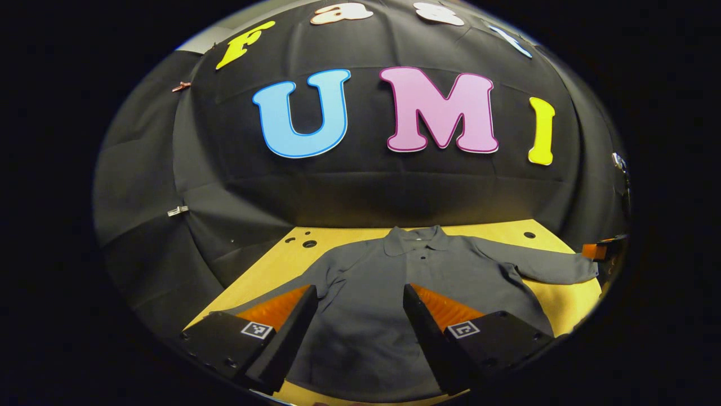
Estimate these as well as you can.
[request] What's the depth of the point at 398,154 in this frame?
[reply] 49.9 centimetres.
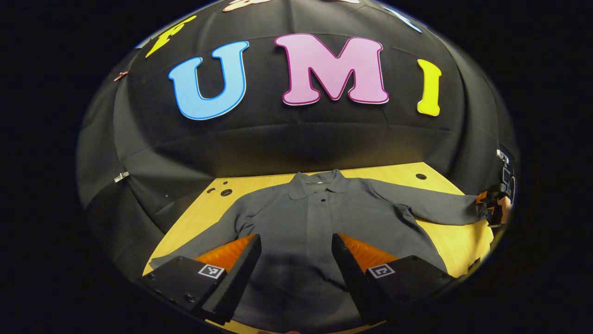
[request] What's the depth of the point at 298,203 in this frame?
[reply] 44.7 centimetres.
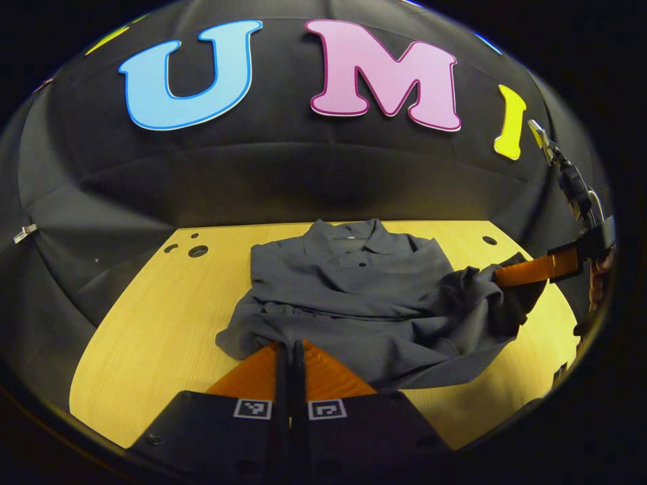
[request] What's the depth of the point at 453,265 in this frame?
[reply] 43.5 centimetres.
